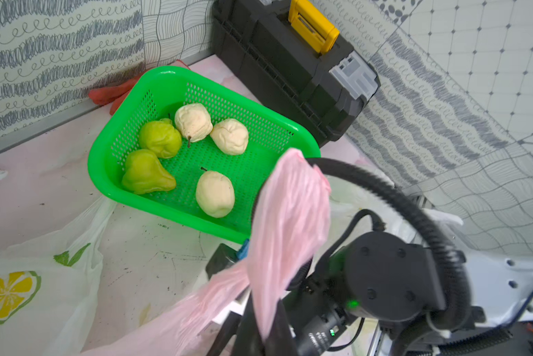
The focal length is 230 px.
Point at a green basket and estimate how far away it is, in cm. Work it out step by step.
Location: (169, 88)
Endpoints: (172, 220), (234, 92)
Size in the image = sqrt((234 - 172)**2 + (220 - 92)**2) = 142 px
Actual size ~ 26.1 cm
Distance = focal length * actual size / size in the image = 230 * 26.1 / 142 = 42.3 cm
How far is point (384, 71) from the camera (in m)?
0.60
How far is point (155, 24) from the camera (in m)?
0.46
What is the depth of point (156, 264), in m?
0.39
